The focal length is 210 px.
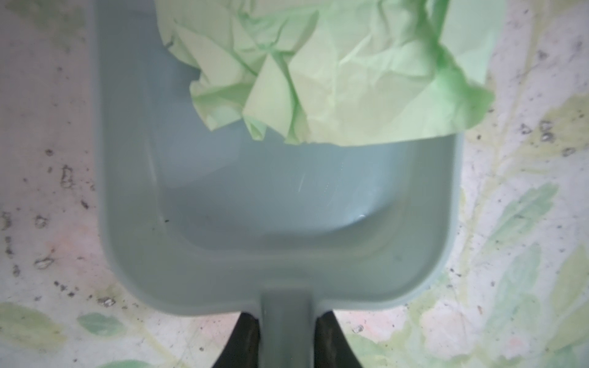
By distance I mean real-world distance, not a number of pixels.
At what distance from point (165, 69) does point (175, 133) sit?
23mm

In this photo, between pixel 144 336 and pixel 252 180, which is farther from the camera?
pixel 144 336

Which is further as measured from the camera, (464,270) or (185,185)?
(464,270)

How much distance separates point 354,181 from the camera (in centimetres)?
9.1

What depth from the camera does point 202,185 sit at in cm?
9.0

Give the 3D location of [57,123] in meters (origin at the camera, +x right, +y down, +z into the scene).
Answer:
(-0.095, -0.021, 0.085)

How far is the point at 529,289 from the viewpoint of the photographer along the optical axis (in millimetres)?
121

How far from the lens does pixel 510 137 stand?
0.100m

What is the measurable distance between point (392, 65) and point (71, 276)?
15.8cm

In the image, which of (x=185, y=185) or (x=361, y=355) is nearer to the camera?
(x=185, y=185)

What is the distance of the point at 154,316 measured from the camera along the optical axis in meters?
0.108

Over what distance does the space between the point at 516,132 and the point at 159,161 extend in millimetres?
165

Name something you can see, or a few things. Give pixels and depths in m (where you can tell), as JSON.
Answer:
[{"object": "pale green crumpled paper wad", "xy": [335, 79], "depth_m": 0.058}, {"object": "grey-blue plastic dustpan", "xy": [287, 207]}]

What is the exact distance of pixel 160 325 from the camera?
109 mm

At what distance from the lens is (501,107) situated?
9.6cm

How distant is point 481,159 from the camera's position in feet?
0.331

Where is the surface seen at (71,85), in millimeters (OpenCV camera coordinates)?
(-87, -34, 83)
